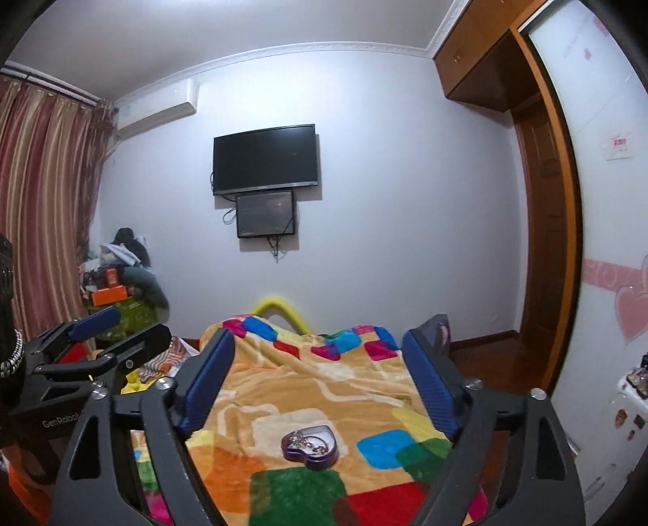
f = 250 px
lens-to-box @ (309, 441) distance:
38 centimetres
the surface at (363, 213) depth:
163 centimetres
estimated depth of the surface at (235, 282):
173 centimetres
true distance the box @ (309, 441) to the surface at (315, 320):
136 centimetres
